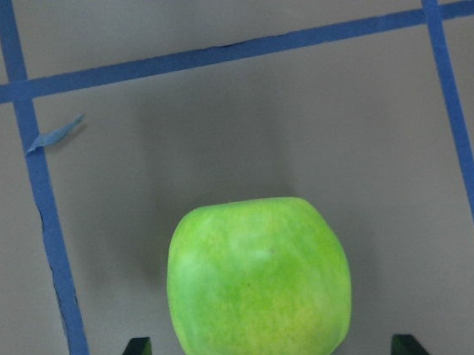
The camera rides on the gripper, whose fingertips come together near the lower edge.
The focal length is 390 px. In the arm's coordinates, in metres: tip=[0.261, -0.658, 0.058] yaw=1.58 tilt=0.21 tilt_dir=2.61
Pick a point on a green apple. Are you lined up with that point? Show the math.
Green apple: at (260, 286)
Spot straight below the gripper: (267, 343)
Gap right in the image ≈ -0.003 m
Gap up in the image ≈ 0.023 m
Image right, in the arm's axes = (cos(yaw), sin(yaw)) = (cos(1.58), sin(1.58)) = (-0.009, 1.000)
Image up, in the arm's axes = (-sin(yaw), cos(yaw)) = (-1.000, -0.009)
Move = gap right * image right + gap up * image up = -0.003 * (-0.009, 1.000) + 0.023 * (-1.000, -0.009) = (-0.023, -0.003) m
Target = tip + move = (0.261, -0.658) + (-0.023, -0.003) = (0.238, -0.661) m
Distance to move = sqrt((-0.023)^2 + (-0.003)^2) = 0.023 m
Lined up (within 0.02 m)? 0.023 >= 0.02, so no
